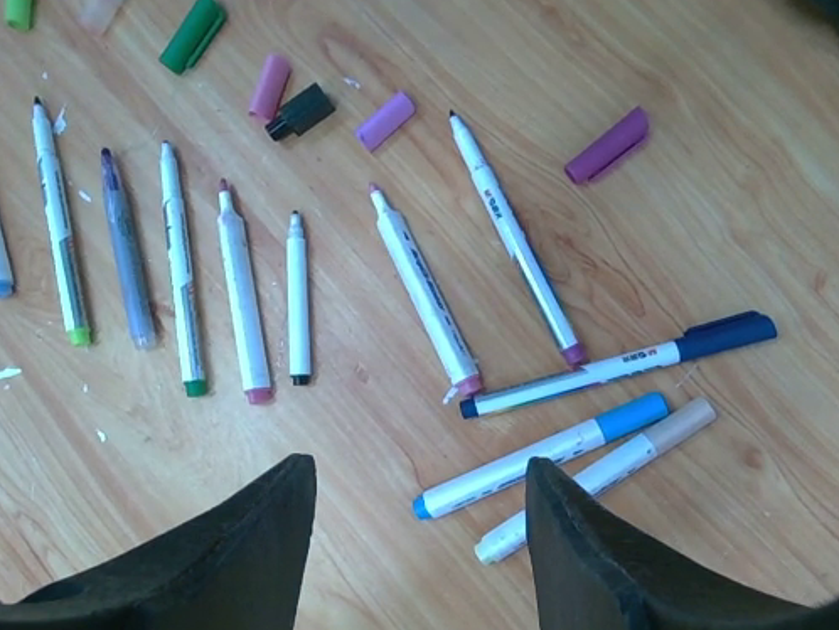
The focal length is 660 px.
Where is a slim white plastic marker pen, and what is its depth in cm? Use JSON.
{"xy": [233, 228], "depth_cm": 31.9}
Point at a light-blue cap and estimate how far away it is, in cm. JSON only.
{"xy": [644, 410], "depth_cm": 28.7}
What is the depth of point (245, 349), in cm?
31.5
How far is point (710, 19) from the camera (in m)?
0.298
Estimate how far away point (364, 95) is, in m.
0.320
